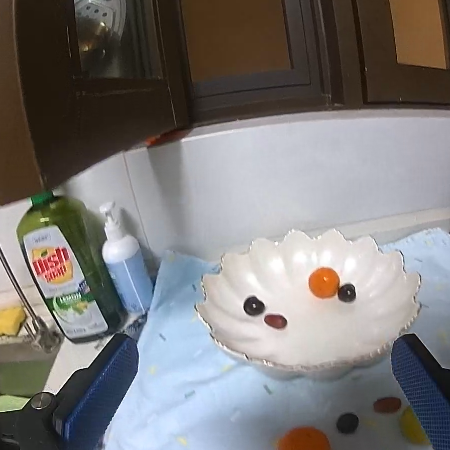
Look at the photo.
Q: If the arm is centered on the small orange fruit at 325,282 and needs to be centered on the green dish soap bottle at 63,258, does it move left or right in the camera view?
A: left
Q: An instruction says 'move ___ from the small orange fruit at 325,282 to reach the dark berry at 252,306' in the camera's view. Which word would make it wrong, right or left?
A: right
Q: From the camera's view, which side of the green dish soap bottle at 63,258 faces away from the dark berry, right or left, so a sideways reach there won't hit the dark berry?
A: left
